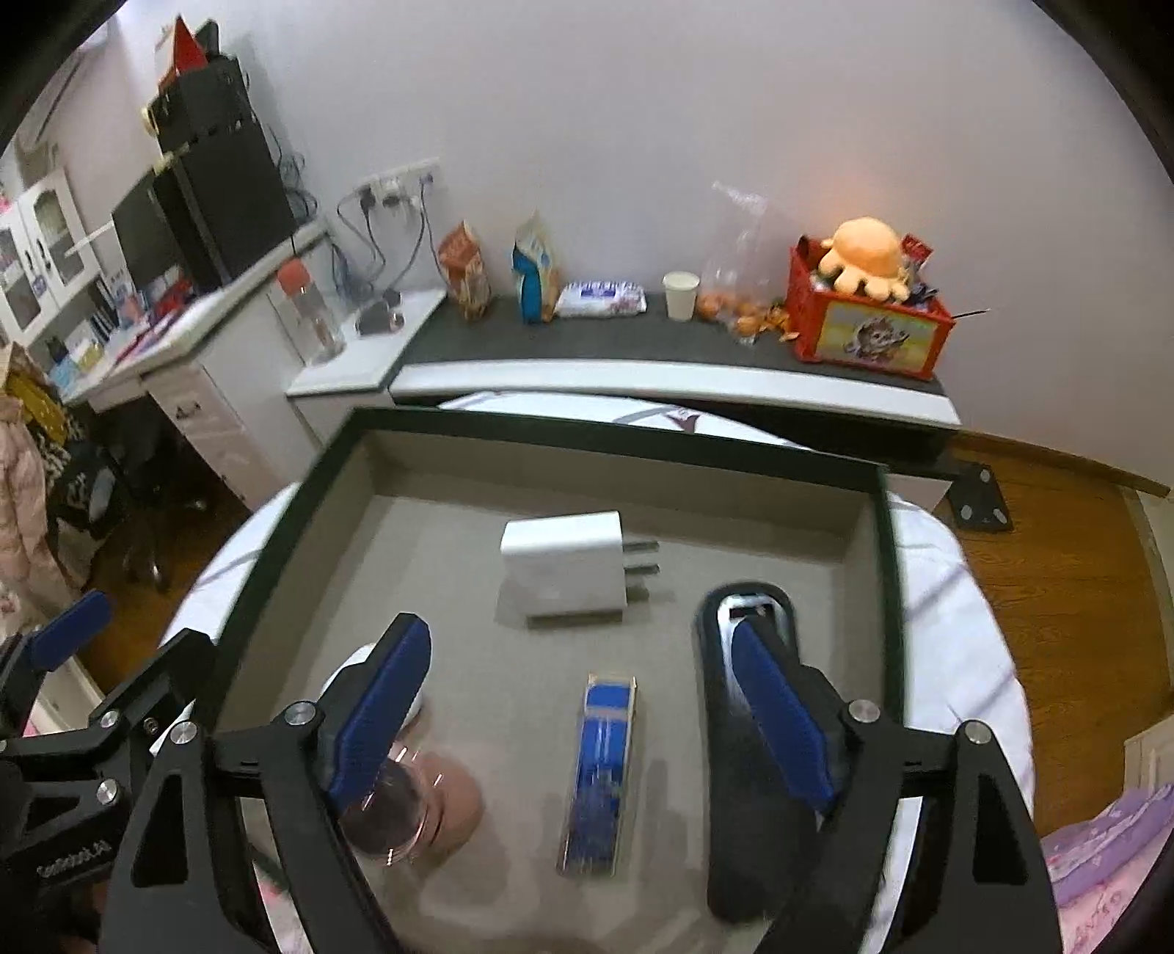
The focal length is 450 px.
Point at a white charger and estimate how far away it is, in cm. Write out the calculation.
Pixel: (566, 567)
Opposite edges: (575, 515), (585, 612)
Apparent size = √((585 − 575)² + (612 − 515)²) = 98 px
Physical size ≈ 4.5 cm
Depth = focal length × physical size / apparent size = 450 × 4.5 / 98 = 20.7 cm
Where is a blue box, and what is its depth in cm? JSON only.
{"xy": [602, 771], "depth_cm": 14.9}
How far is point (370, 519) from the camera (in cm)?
25.4
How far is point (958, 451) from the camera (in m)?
1.072
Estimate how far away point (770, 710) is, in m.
0.086
